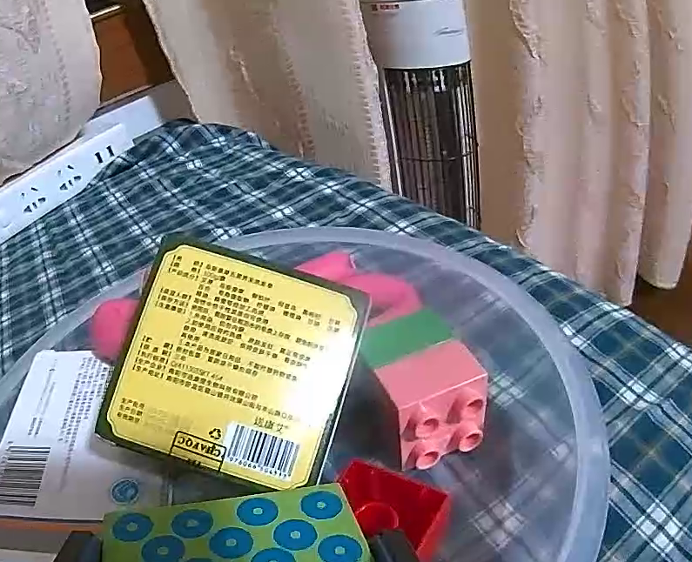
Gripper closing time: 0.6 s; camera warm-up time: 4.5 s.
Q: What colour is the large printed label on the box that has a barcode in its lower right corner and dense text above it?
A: Yellow
Q: The tower heater at 429,93 or the spot at pixel 265,180: which one is nearer the camera?
A: The spot at pixel 265,180
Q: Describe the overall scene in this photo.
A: A round, translucent container holding boxes, toy bricks and a few other items sits on a plaid cloth. Behind it are light-coloured curtains and a tall appliance with a white top and a dark grille. A white power strip lies to the left.
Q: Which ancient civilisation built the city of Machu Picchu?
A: Machu Picchu was built by the Inca civilisation.
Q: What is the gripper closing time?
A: The gripper closing time is 0.6 s.
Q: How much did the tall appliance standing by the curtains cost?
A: The photo can't show what the appliance cost, so I can't tell.
